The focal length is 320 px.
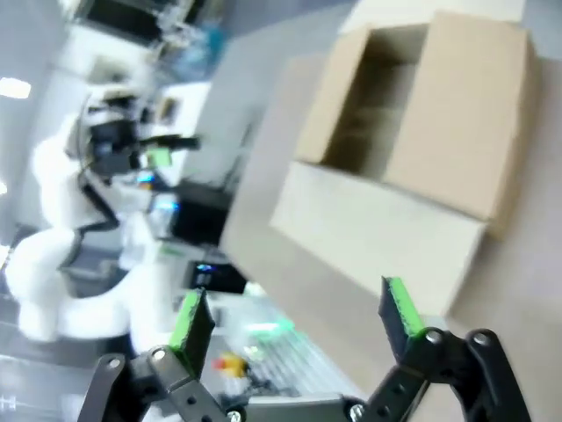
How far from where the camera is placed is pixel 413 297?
0.32 meters

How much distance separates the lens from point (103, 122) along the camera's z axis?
42.8 centimetres

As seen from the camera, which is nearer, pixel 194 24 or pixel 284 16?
pixel 284 16

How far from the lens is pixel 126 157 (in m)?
0.43

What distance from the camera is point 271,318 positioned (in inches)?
33.71

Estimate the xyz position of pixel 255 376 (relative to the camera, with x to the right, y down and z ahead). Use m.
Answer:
(-0.077, 0.479, 0.885)

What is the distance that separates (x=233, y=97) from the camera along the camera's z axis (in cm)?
303.0

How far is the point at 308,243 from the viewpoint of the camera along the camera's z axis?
0.48 m

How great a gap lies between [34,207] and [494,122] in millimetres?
6086

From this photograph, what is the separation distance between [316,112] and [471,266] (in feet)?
1.16

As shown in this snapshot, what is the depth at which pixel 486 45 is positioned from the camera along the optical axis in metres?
0.28

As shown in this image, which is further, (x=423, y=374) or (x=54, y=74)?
(x=54, y=74)

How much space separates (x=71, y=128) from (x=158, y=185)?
4.688 feet

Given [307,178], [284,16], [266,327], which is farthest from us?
[284,16]

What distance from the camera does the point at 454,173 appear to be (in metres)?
0.31

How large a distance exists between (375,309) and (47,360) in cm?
347.1

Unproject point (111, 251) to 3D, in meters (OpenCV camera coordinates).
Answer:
(-2.731, 0.522, 4.608)

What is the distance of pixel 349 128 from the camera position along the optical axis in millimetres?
600

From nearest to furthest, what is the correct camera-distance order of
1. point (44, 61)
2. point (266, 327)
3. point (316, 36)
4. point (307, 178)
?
1. point (307, 178)
2. point (266, 327)
3. point (316, 36)
4. point (44, 61)

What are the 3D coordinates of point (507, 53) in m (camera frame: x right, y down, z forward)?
(0.251, -0.183, 0.255)

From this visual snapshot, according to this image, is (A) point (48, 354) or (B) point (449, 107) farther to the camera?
(A) point (48, 354)

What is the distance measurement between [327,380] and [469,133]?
63.3cm
